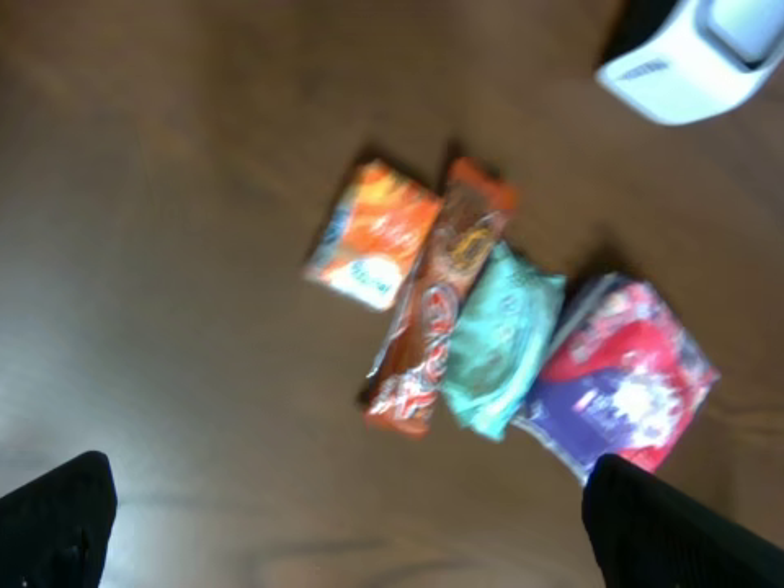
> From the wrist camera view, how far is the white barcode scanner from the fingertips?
Roughly 358 millimeters
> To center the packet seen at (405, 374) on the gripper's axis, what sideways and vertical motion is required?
38 millimeters right and 121 millimeters down
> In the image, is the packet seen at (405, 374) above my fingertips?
Yes
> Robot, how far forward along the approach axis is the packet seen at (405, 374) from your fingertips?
Roughly 210 millimeters
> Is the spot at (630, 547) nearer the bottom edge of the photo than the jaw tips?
Yes
